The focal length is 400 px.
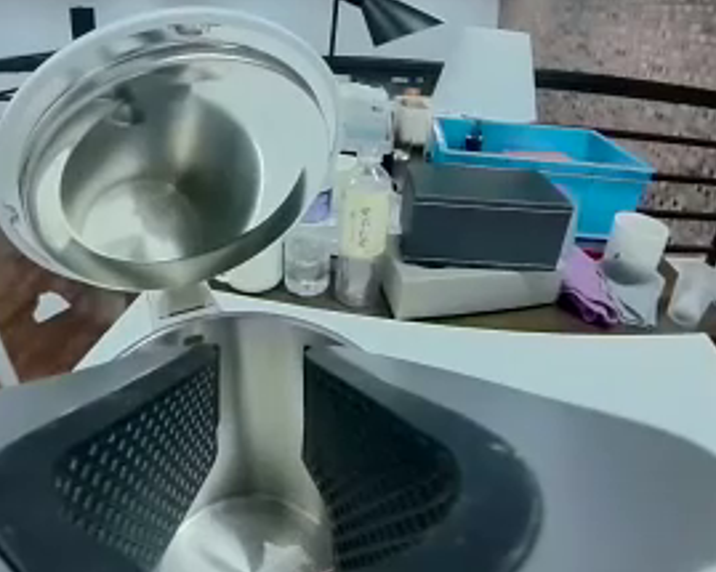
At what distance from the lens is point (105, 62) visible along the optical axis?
7.7 cm

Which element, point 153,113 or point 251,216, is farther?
point 251,216

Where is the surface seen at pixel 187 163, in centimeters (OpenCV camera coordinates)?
(-5.8, -4.0, 12.4)

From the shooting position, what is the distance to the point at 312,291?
0.58 metres

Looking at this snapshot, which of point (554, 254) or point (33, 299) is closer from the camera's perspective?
point (554, 254)

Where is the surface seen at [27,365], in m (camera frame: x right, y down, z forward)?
(-1.211, 0.393, 1.261)

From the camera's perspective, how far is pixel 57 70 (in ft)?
0.23

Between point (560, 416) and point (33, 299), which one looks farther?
point (33, 299)

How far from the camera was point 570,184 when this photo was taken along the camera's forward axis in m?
0.72

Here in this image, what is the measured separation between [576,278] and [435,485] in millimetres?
597

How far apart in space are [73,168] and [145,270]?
0.198 ft

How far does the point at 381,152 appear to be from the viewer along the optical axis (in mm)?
931

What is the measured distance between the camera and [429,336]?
1.768 feet

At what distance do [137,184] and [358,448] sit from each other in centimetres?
10.7

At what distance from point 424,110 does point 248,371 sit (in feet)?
3.45

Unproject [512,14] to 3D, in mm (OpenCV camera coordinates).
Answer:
(2382, -3578, 4815)

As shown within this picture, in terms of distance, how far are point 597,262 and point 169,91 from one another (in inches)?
27.21

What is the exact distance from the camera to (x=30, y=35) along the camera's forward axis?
2706mm

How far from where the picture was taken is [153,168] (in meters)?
0.12

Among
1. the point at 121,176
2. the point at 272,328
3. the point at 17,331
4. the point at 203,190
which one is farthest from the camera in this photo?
the point at 17,331

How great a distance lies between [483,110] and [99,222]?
0.77 metres

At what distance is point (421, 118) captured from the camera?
107.5 cm

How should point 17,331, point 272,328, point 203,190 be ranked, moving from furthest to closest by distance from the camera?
point 17,331 > point 272,328 > point 203,190
